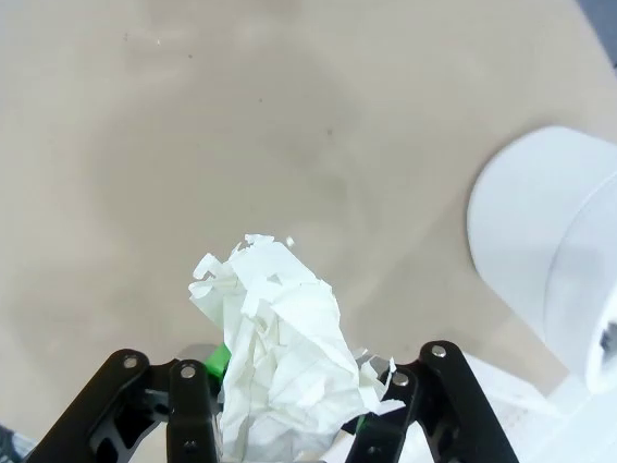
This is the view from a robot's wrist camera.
greater camera distance (pixel (x=565, y=252), the paper wad at (x=279, y=373)): pixel (x=565, y=252)
pixel (x=285, y=17) distance from lens: 7.4 inches
pixel (x=291, y=402) observed depth: 3.9 inches
additional distance pixel (x=98, y=353) beyond pixel (x=106, y=438): 6.9 inches
